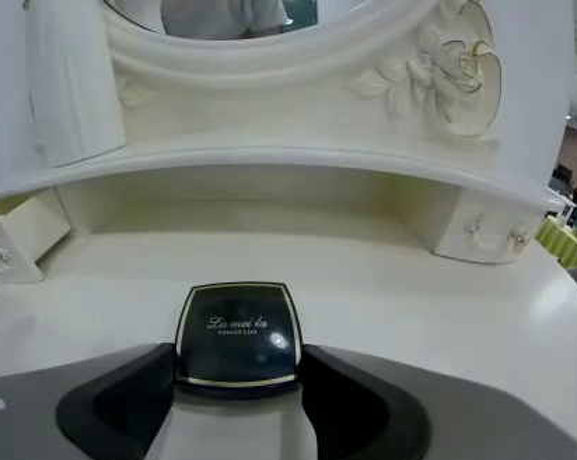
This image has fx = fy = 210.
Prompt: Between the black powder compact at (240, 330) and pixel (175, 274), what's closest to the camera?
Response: the black powder compact at (240, 330)

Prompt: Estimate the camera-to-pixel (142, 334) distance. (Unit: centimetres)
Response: 10.5 centimetres

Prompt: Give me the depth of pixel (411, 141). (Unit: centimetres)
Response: 24.1 centimetres

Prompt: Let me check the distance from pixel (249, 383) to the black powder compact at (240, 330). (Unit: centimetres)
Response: 2.6 centimetres

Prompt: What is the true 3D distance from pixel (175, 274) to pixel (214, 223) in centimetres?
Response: 8.0 centimetres

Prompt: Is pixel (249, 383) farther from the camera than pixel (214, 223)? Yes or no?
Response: no

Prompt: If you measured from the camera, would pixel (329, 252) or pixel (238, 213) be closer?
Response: pixel (329, 252)

